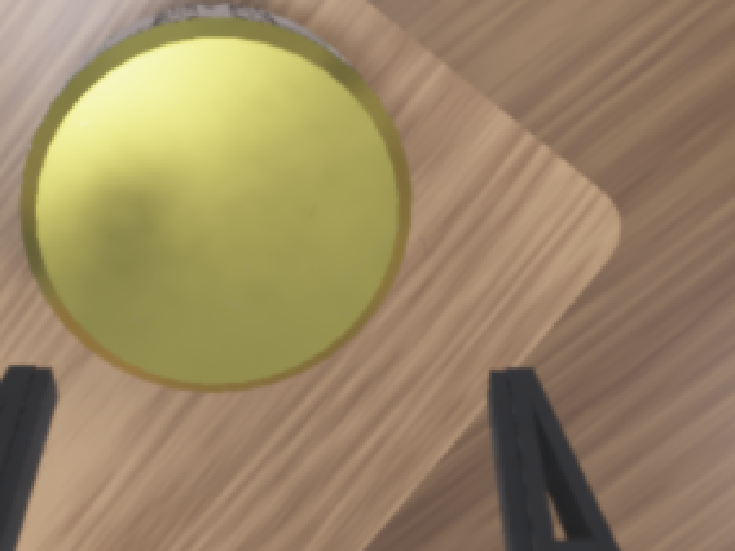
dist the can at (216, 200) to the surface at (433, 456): 10.7 centimeters
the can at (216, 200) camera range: 23.5 centimeters
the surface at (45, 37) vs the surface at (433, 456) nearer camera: The surface at (45, 37)
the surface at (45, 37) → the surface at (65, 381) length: 8.6 centimeters
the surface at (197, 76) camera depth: 22.6 centimeters
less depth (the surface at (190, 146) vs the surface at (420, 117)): The surface at (190, 146)
